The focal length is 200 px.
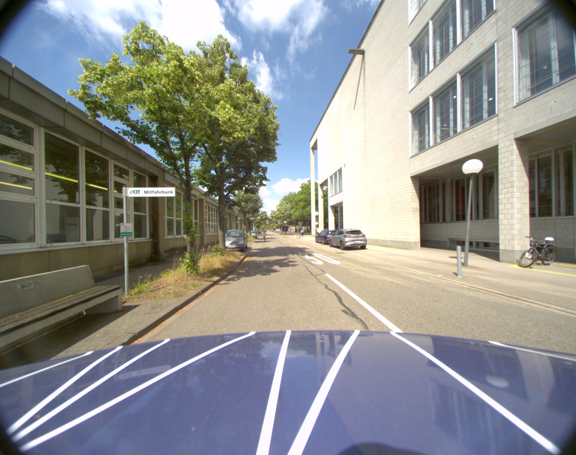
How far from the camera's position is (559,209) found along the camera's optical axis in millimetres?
8492

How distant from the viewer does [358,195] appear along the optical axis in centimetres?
2018

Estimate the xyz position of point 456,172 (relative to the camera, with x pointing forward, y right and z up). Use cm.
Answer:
(1145, 949, 321)

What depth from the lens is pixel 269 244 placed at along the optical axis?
23.4 meters

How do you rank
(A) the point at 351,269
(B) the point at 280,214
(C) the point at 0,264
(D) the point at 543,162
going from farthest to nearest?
(B) the point at 280,214 > (D) the point at 543,162 > (A) the point at 351,269 > (C) the point at 0,264

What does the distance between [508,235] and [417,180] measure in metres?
6.19

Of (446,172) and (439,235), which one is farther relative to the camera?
(439,235)

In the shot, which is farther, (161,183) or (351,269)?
(161,183)

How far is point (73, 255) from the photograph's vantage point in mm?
5910

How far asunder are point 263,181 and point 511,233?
10.6 meters

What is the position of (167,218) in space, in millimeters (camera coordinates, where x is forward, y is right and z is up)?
(12031, -7260, 656)

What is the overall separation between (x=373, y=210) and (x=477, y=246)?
7.19m

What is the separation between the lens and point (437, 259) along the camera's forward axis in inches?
403

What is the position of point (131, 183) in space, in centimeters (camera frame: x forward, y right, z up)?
(868, -679, 197)

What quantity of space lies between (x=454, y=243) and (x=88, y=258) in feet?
60.3

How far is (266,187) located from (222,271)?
5.19 meters

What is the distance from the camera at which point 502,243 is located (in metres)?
7.93

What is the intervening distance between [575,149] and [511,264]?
514 centimetres

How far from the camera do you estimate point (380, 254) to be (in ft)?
42.7

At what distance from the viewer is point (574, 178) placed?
783 cm

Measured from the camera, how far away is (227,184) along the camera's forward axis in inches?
461

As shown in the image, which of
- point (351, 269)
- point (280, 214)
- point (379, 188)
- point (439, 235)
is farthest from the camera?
point (280, 214)

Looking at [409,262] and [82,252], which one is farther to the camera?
[409,262]
